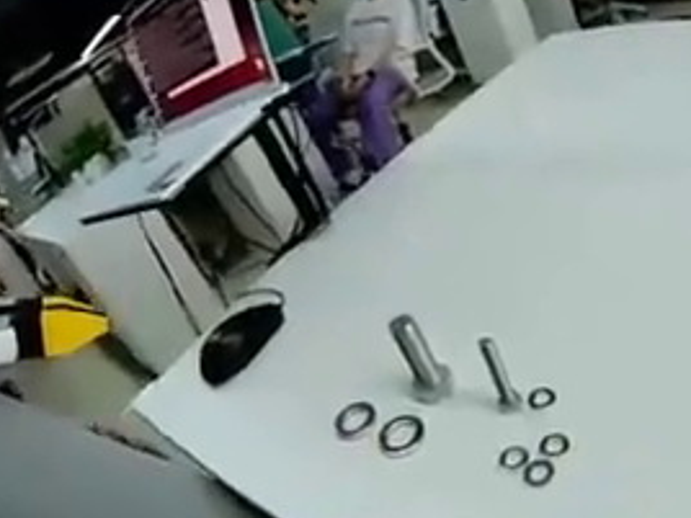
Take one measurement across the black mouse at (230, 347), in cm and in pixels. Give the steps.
True size ≈ 11.3 cm
Endpoints: (203, 375), (278, 300)
Size in pixels = sqrt((278 - 203)^2 + (375 - 300)^2) = 106 px
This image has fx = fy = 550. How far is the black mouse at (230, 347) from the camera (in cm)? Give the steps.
Distance = focal length * true size / size in pixels = 550 * 11.3 / 106 = 58.6 cm
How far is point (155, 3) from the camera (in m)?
0.78
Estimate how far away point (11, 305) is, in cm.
29.7
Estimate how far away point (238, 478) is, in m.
0.41
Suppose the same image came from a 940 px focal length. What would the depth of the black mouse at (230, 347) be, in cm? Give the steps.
Distance = focal length * true size / size in pixels = 940 * 11.3 / 106 = 100.2 cm
